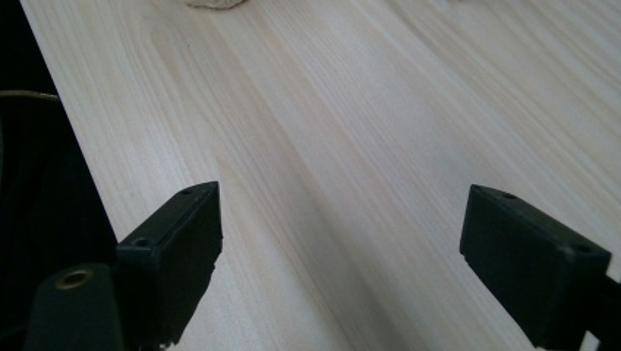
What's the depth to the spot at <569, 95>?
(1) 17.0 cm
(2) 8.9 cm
(1) 17.0 cm
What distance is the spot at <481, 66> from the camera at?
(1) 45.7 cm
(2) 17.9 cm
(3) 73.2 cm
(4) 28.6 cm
(2) 17.9 cm
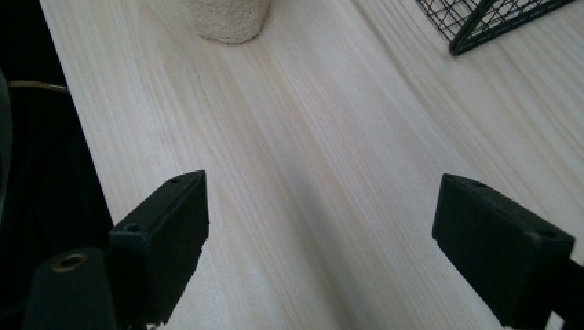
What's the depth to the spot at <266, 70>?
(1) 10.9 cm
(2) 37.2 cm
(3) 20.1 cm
(3) 20.1 cm
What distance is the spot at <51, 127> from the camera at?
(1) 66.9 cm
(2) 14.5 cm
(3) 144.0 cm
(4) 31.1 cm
(4) 31.1 cm
